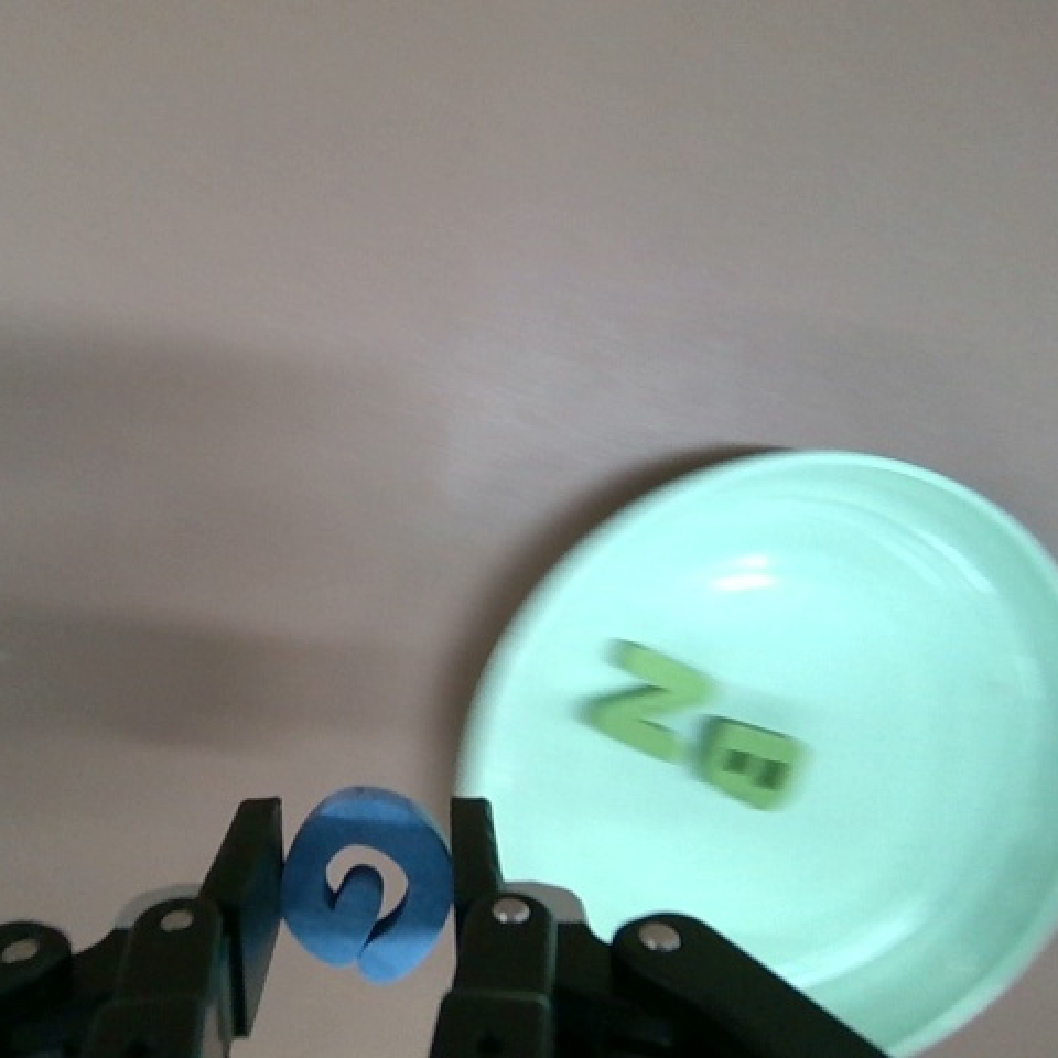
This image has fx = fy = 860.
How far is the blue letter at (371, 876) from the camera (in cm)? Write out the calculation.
Physical size ≈ 3.2 cm
Opposite edges: (335, 967), (402, 799)
Size in pixels = √((402 - 335)² + (967 - 799)²) = 181 px
Distance from the camera = focal length × physical size / size in pixels = 860 × 3.2 / 181 = 15.2 cm
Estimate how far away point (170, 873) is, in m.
0.257
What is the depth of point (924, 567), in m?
0.261
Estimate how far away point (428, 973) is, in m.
0.272
